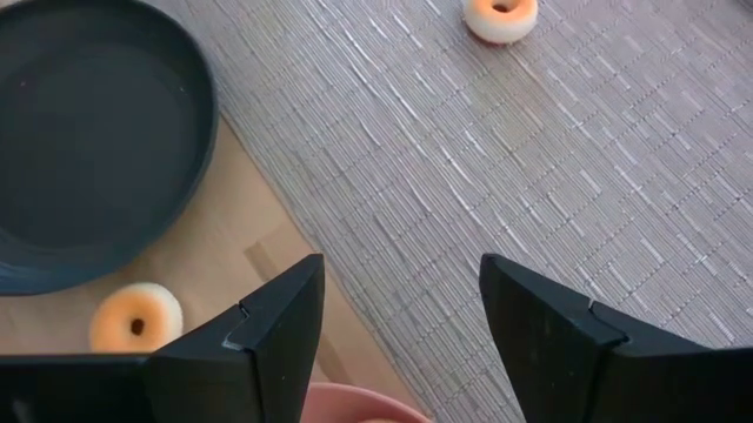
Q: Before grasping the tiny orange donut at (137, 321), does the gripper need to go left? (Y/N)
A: Y
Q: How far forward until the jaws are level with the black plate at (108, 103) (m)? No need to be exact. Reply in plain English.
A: Counting only the direction the gripper points, the black plate at (108, 103) is ahead of the jaw tips by 0.16 m.
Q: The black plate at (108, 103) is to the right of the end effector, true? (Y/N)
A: N
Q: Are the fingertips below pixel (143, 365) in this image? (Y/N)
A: N.
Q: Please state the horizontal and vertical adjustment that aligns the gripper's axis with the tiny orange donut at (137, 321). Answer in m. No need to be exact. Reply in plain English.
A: The alignment correction needed for the tiny orange donut at (137, 321) in the tool frame is 0.14 m left and 0.08 m down.
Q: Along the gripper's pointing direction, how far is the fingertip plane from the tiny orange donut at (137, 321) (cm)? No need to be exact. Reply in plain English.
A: The axial distance from the jaws to the tiny orange donut at (137, 321) is 8 cm.
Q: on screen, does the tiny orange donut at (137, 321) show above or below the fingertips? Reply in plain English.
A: The tiny orange donut at (137, 321) appears below the fingertips in the image.
